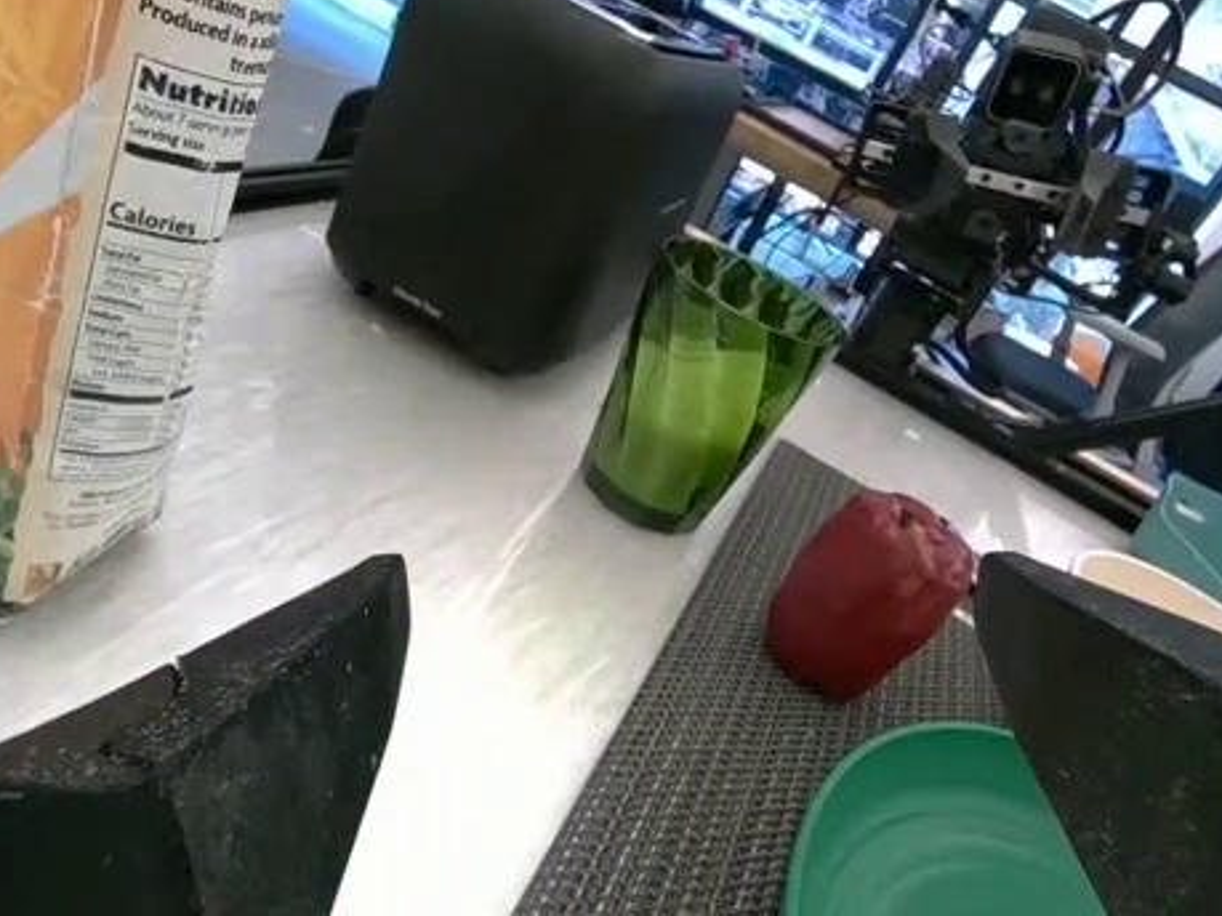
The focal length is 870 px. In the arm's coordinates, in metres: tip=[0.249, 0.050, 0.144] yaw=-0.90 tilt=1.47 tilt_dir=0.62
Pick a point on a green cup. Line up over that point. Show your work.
Green cup: at (736, 339)
Going straight down, the gripper lands: below the picture
Error right in the picture ≈ 0.055 m
Error up in the picture ≈ 0.243 m
Picture right, in the arm's axes = (cos(yaw), sin(yaw)) = (cos(-0.90), sin(-0.90)) = (0.622, -0.783)
Picture up, in the arm's axes = (-sin(yaw), cos(yaw)) = (0.783, 0.622)
Move = error right × picture right + error up × picture up = 0.055 × (0.622, -0.783) + 0.243 × (0.783, 0.622) = (0.224, 0.108) m
Goal = tip + move = (0.249, 0.050) + (0.224, 0.108) = (0.473, 0.158) m
Length of the move = √(0.224² + 0.108²) = 0.249 m
Already lined up (within 0.02 m)? 0.249 ≥ 0.02, so no
